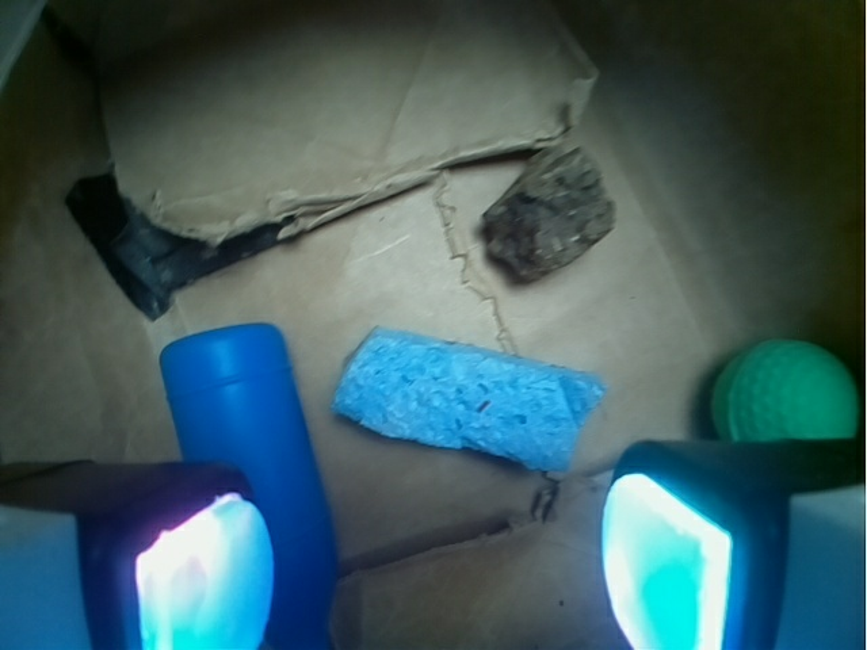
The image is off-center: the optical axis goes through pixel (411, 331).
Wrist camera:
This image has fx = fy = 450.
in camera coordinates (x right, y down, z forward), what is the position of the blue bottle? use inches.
(-1.6, 1.2, 4.4)
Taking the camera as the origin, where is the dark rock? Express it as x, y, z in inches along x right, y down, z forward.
(1.5, -1.2, 4.8)
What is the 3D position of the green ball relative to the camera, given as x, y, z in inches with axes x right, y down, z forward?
(3.9, 0.6, 4.4)
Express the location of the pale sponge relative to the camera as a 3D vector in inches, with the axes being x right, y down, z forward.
(0.6, 0.7, 4.7)
